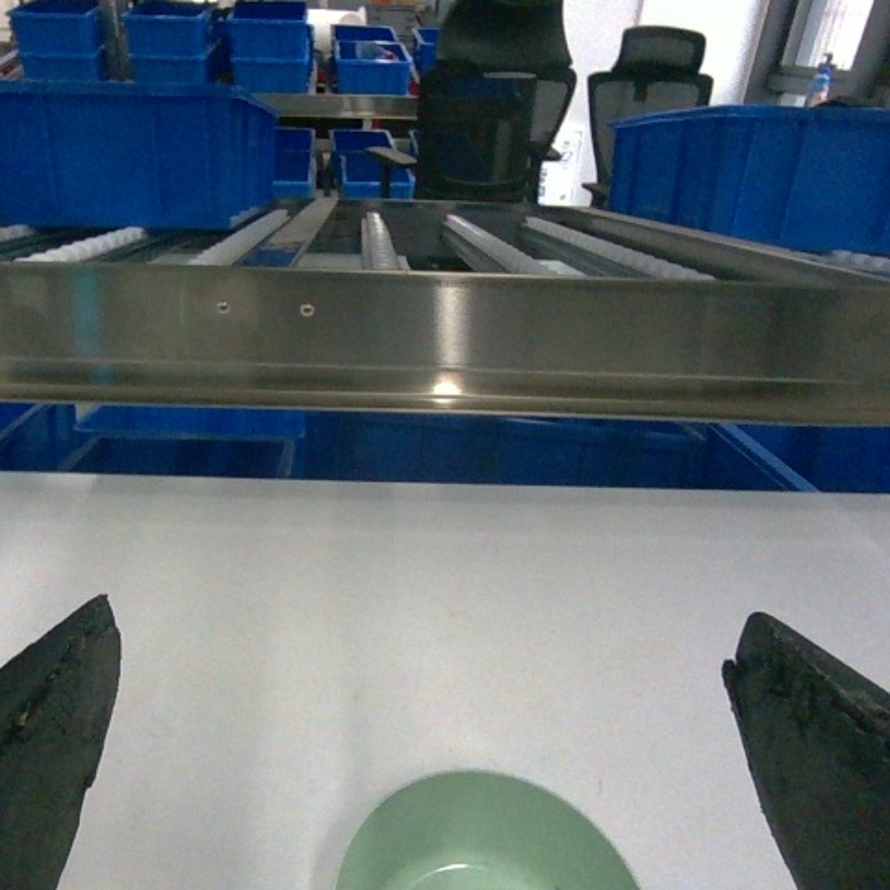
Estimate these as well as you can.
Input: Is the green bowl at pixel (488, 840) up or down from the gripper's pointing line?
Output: down
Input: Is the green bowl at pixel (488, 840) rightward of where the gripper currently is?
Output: Yes.
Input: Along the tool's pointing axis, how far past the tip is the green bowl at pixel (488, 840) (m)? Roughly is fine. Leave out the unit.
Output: 0.13
